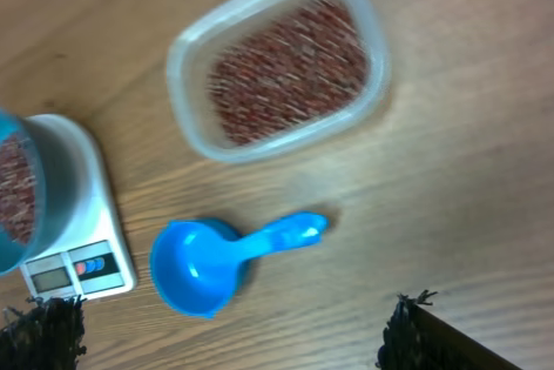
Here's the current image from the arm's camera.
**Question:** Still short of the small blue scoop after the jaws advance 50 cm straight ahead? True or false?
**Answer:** false

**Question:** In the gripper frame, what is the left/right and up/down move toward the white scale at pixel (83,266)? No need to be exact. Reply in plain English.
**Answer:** It's 18 cm to the left and 20 cm down in the gripper's frame.

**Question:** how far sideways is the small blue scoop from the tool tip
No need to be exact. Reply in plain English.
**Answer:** 4 cm to the left, approximately.

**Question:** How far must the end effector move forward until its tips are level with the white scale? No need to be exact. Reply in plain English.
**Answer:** 28 cm along the approach axis.

